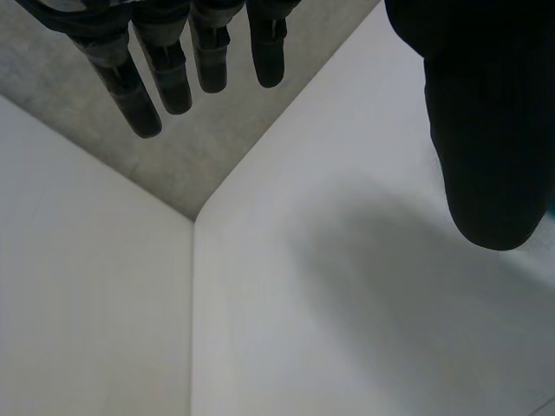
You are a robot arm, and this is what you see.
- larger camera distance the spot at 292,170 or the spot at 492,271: The spot at 292,170.
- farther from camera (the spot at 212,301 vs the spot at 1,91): The spot at 1,91.
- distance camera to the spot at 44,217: 14.5 inches.
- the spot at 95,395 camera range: 10.0 inches.
